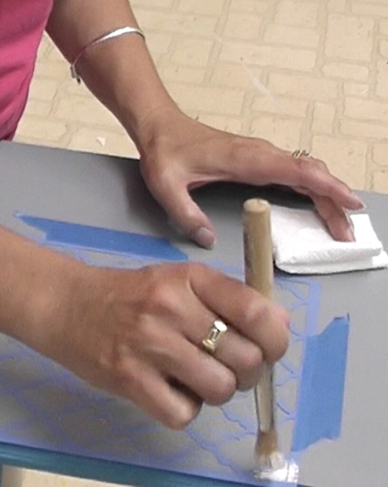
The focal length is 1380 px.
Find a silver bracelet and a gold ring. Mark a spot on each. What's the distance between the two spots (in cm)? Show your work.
Silver bracelet: pixel (99, 41), depth ≈ 98.9 cm
Gold ring: pixel (214, 336), depth ≈ 71.2 cm
Difference in the image plane ≈ 20.7 cm
Depth difference = 98.9 - 71.2 = 27.7 cm
Distance = √(difference in the image plane² + depth difference²) = √(20.7² + 27.7²) = 34.6 cm
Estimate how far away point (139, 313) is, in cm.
72.4
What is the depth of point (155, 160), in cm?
90.8
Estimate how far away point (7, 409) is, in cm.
77.3
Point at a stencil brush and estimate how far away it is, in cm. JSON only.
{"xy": [264, 287], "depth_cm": 70.7}
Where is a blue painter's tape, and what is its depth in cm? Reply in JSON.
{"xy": [103, 239], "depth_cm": 88.2}
